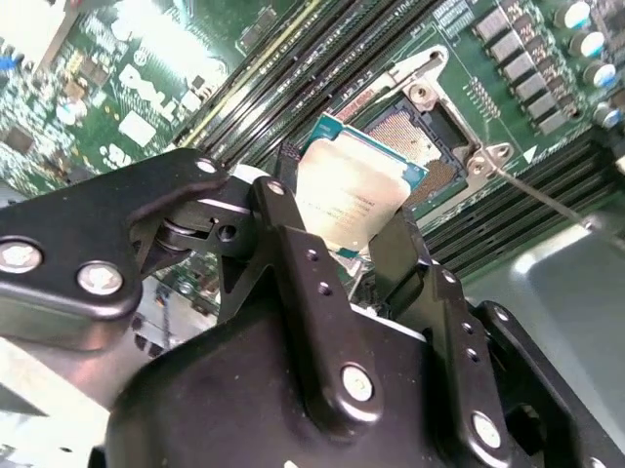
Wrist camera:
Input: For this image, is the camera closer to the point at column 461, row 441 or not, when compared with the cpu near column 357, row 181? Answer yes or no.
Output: Yes
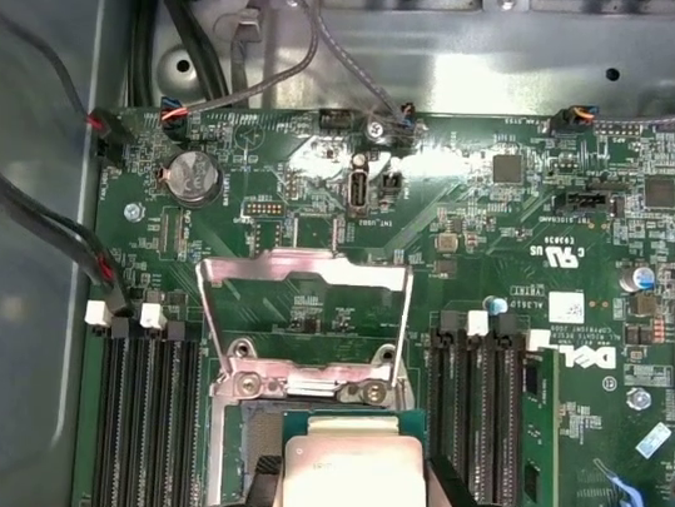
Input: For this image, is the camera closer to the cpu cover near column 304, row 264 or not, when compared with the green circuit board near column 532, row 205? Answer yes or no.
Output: Yes
